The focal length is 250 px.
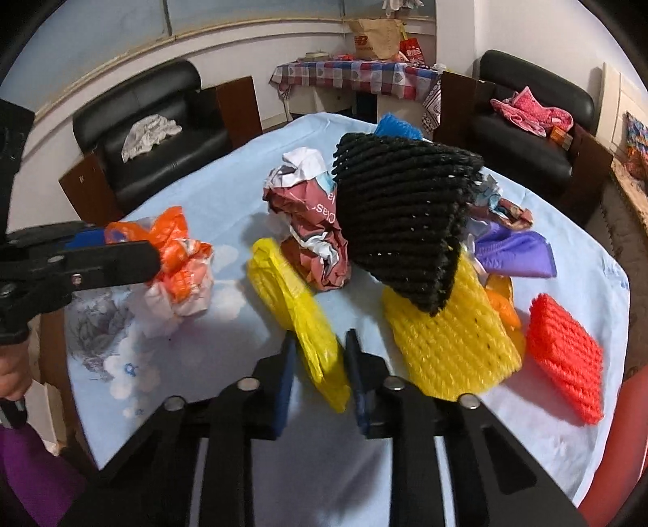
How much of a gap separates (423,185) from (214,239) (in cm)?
17.3

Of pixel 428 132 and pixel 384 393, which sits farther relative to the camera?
pixel 428 132

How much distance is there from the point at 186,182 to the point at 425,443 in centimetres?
33.4

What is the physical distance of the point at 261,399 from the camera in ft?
0.239

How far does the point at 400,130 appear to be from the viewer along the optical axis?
0.122 meters

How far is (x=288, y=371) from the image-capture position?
0.302 feet

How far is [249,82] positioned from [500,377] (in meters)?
1.183

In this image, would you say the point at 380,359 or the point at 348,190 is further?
the point at 348,190

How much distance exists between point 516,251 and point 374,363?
11.4cm

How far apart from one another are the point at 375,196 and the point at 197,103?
126.1cm

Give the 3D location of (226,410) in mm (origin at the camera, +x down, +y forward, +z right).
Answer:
(41, 63, -29)

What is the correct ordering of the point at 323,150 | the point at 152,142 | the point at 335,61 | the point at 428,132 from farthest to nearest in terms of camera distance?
1. the point at 335,61
2. the point at 428,132
3. the point at 152,142
4. the point at 323,150

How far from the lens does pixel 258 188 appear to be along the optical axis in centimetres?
24.5

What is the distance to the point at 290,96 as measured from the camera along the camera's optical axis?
1.598m

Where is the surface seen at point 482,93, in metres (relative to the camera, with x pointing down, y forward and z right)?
(-0.879, 0.772, 0.771)

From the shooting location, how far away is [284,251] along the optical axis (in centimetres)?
14.8

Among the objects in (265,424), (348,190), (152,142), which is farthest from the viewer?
(152,142)

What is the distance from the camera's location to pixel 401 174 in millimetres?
103

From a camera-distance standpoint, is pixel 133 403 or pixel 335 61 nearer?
pixel 133 403

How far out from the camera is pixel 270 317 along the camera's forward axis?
0.500 feet

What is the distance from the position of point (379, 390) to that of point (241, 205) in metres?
0.211

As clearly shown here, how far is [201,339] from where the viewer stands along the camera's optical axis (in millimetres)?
144

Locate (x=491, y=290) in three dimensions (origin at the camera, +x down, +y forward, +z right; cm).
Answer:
(0.9, 11.9, 9.6)
